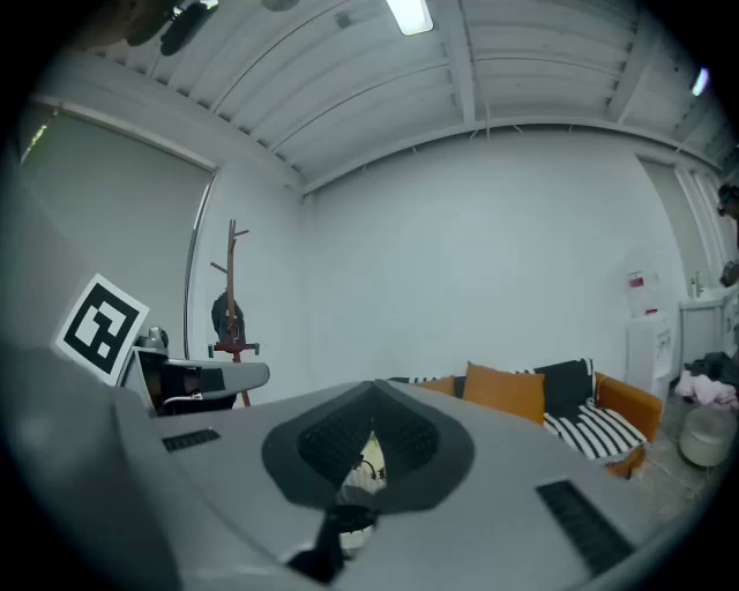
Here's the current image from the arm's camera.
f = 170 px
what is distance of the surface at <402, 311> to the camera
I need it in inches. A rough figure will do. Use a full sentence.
The surface at <402, 311> is at a depth of 52 inches.

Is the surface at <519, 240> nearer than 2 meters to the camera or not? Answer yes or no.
yes

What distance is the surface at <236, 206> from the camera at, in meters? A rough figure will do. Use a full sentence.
In camera coordinates, the surface at <236, 206> has a depth of 1.15 meters.

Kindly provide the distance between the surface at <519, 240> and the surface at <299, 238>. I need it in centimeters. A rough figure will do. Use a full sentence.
A straight line from the surface at <519, 240> to the surface at <299, 238> would be 203 centimeters long.

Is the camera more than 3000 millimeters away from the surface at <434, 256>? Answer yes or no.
no

